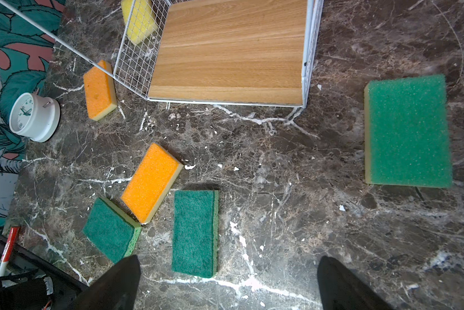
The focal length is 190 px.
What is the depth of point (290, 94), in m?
0.276
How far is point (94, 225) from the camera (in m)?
0.368
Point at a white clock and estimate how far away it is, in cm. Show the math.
Position in the image: (34, 117)
Edges: (26, 137), (42, 97)
Span in the image = sqrt((42 - 26)^2 + (137 - 97)^2) = 43 px
Real span ≈ 10.1 cm
Depth = focal length * real span / span in the image = 190 * 10.1 / 43 = 44.6 cm
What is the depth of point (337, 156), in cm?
25.3
